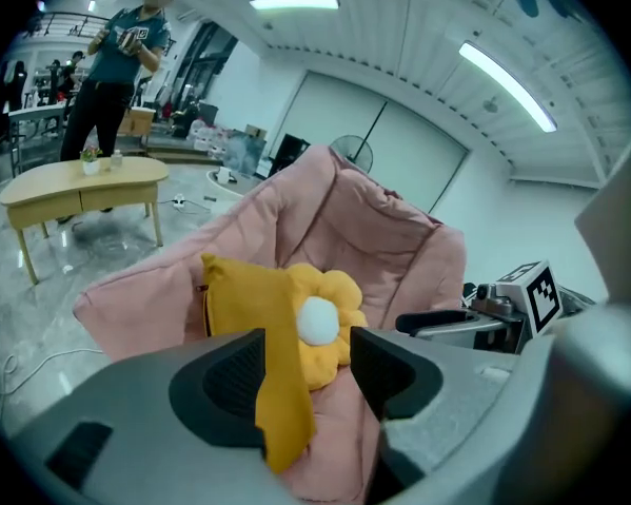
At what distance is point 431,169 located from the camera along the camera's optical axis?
2373 millimetres

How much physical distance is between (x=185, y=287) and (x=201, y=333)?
0.225 feet

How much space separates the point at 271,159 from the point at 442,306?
3.72m

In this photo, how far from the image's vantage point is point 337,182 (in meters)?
0.50

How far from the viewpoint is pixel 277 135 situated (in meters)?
2.92

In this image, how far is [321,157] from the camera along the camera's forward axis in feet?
1.53

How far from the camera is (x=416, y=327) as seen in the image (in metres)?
0.19

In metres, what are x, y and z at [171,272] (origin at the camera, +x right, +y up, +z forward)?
(-0.196, -0.028, 0.173)

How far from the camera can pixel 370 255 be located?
1.695ft

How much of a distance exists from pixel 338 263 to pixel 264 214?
10.64 inches

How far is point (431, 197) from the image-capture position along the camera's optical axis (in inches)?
100.68

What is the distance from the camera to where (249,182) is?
1.14 m

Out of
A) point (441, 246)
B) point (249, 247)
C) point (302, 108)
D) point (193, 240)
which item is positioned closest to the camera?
point (193, 240)

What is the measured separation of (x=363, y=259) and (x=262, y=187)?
37.5 centimetres

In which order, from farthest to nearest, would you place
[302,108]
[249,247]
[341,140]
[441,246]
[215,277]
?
1. [302,108]
2. [341,140]
3. [441,246]
4. [249,247]
5. [215,277]

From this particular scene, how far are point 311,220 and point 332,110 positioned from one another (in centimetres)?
332.4

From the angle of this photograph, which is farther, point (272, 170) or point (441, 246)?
point (272, 170)

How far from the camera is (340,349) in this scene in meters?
0.36

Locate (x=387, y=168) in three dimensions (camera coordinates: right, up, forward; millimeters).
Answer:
(1326, 1551, 2612)

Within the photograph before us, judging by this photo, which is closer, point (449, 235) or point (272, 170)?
point (449, 235)

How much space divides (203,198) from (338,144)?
75.90 inches

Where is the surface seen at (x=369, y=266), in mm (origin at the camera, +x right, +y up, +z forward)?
(174, -45, 506)

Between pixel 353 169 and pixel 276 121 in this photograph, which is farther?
pixel 276 121
